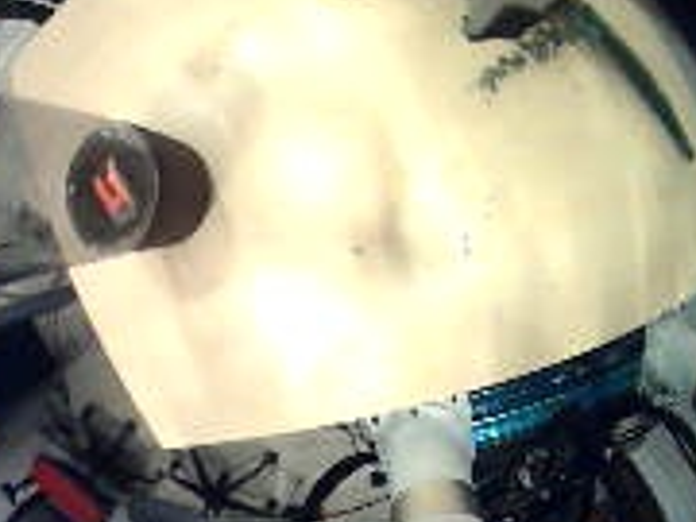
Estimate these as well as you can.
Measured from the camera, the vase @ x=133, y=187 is 6 inches away.
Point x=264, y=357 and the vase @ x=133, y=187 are 9 inches apart.
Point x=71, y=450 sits 40 inches from the camera.
